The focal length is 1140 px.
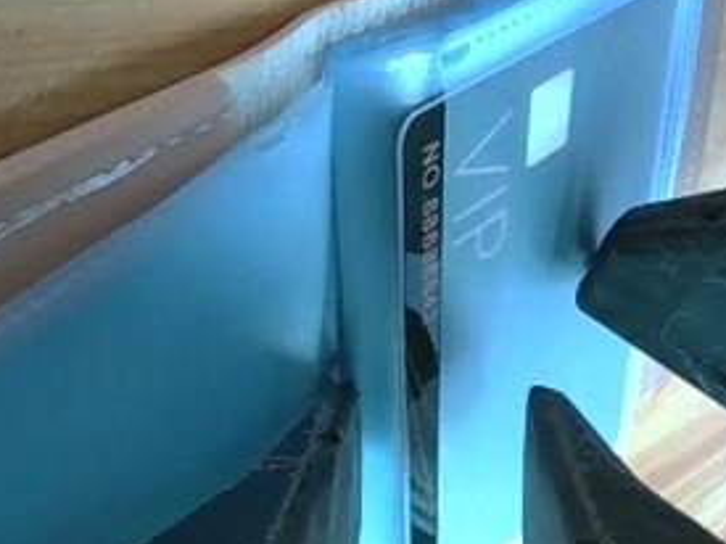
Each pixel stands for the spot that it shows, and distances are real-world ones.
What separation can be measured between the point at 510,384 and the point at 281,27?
64 millimetres

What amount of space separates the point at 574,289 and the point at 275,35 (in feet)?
0.212

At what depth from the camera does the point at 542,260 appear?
0.492 feet

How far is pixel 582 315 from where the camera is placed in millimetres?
166

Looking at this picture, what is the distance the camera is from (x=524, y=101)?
132 mm

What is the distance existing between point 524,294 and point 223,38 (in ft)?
0.190

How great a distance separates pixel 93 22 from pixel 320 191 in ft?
0.115

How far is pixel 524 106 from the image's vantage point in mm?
132

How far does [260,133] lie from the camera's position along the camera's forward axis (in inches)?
4.62

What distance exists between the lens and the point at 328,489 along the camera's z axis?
0.352 feet

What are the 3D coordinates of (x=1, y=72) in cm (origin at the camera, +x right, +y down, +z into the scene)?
(-2.9, -1.6, 9.6)

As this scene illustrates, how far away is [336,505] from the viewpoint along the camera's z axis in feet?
0.368

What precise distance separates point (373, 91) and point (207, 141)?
1.8cm

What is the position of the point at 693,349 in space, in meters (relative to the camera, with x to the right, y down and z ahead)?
(0.045, 0.011, 0.152)

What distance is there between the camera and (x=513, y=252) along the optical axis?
0.143 meters

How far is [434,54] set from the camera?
11.8 cm

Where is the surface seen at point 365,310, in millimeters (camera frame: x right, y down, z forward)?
(1, 4, 134)
